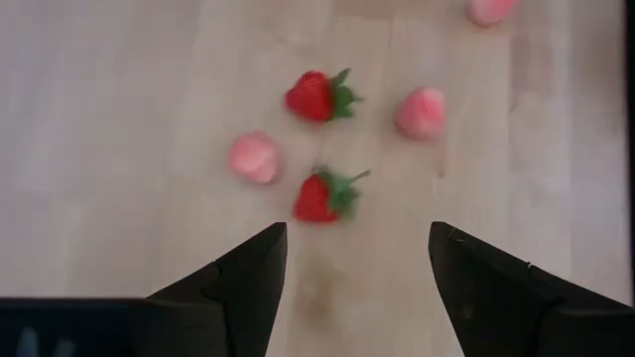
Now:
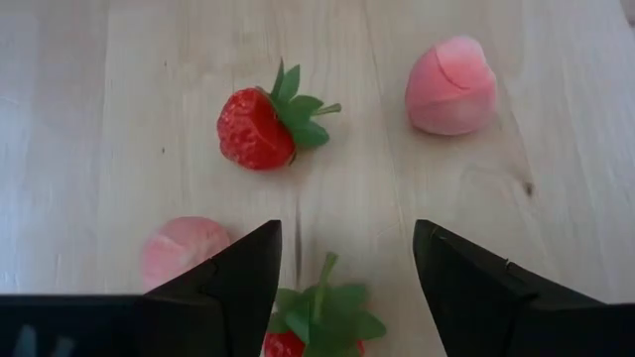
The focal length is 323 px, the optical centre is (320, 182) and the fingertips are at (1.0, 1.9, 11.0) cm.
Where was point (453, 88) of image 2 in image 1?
[426, 114]
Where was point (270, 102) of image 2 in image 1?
[330, 85]
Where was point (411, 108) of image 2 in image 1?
[400, 116]
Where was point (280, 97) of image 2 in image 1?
[335, 85]
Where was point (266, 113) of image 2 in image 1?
[326, 91]
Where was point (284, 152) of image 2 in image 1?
[328, 115]
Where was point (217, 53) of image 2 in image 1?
[290, 33]
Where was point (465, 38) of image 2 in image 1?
[438, 91]
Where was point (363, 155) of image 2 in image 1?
[366, 130]
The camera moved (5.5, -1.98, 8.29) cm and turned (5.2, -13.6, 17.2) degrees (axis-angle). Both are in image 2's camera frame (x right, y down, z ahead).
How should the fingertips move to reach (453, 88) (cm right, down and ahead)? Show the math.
Match in image 1: (426, 114)
Lens distortion: small
With the camera's turn undone = (426, 114) rotated by (-5.2, 13.6, -17.2) degrees = (491, 96)
Disparity in x = 491 - 453 = 38 px
Pixels from centre = 491 - 320 = 171 px
Depth = (focal length * move right - pixels from centre * move ahead) / disparity = (323 * 5.5 - 171 * 8.29) / 38 = (1776.5 - 1417.59) / 38 = 358.91 / 38 = 9.4 cm
Right of the camera = (x - centre x) * depth / focal length = (453 - 320) * 9.4 / 323 = 3.9 cm
Down from the camera = (y - centre y) * depth / focal length = (88 - 182) * 9.4 / 323 = -2.7 cm
From the fingertips = (right, down, depth) - fingertips = (3.9, -2.7, 9.4) - (1.0, 1.9, 11.0) = (2.9, -4.6, -1.6) cm
Between the fingers? no
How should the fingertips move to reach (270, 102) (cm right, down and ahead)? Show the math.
Match in image 1: (330, 85)
Lens distortion: small
With the camera's turn undone = (330, 85) rotated by (-5.2, 13.6, -17.2) degrees = (381, 104)
Disparity in x = 381 - 270 = 111 px
Pixels from centre = 381 - 320 = 61 px
Depth = (focal length * move right - pixels from centre * move ahead) / disparity = (323 * 5.5 - 61 * 8.29) / 111 = (1776.5 - 505.69) / 111 = 1270.81 / 111 = 11.4 cm
Right of the camera = (x - centre x) * depth / focal length = (270 - 320) * 11.4 / 323 = -1.8 cm
Down from the camera = (y - centre y) * depth / focal length = (102 - 182) * 11.4 / 323 = -2.8 cm
From the fingertips = (right, down, depth) - fingertips = (-1.8, -2.8, 11.4) - (1.0, 1.9, 11.0) = (-2.8, -4.7, 0.4) cm
Between the fingers? no
